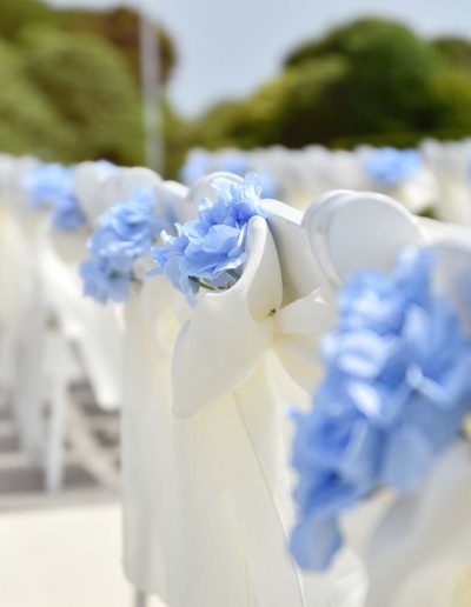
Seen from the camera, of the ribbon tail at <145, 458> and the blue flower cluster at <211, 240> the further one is the ribbon tail.
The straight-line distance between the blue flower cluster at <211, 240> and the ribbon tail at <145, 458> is 0.79 meters.
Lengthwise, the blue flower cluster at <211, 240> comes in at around 0.17 meters.
